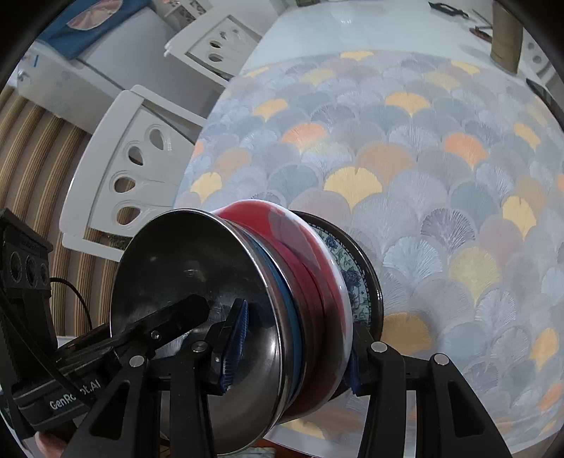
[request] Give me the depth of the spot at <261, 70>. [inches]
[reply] 12.1 inches.
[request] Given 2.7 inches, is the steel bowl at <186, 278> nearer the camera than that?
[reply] No.
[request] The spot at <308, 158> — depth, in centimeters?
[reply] 22.2 centimeters.
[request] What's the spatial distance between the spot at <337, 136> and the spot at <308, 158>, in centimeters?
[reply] 4.4 centimeters.
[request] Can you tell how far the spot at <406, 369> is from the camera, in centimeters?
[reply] 6.6 centimeters.
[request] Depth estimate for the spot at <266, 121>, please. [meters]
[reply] 0.263 meters.
